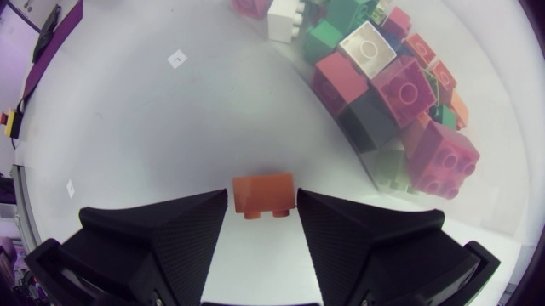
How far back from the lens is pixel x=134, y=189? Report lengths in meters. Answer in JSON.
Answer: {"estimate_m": 0.132}
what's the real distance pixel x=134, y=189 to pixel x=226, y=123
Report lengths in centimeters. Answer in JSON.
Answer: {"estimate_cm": 9.6}
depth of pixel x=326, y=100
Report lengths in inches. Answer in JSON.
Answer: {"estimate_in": 5.0}
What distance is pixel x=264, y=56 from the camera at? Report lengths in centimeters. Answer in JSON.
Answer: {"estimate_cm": 14.7}
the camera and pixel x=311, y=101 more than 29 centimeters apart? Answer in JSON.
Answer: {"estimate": false}
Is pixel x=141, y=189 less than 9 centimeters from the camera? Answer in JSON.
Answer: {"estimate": false}
